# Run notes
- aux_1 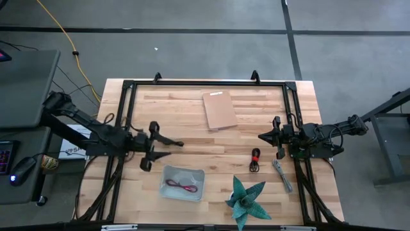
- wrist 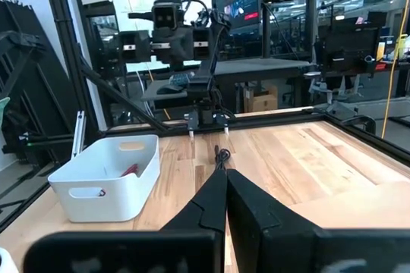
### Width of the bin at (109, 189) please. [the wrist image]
188 mm or so.

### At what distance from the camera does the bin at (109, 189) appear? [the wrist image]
About 372 mm.

